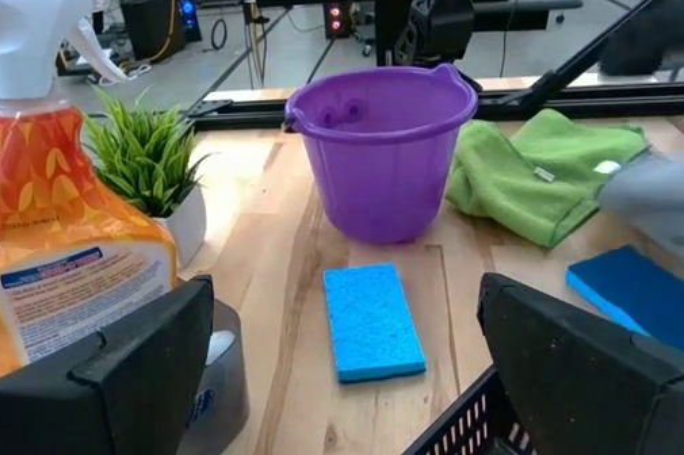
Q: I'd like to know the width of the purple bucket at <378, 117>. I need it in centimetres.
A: 13.9
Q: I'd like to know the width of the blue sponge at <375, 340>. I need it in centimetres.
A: 6.0
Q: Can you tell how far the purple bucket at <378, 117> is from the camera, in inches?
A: 18.5
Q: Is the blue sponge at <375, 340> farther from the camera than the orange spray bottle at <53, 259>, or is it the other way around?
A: blue sponge
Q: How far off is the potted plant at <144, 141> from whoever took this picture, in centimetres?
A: 37.1
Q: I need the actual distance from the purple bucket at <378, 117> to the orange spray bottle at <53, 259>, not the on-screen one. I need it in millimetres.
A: 351
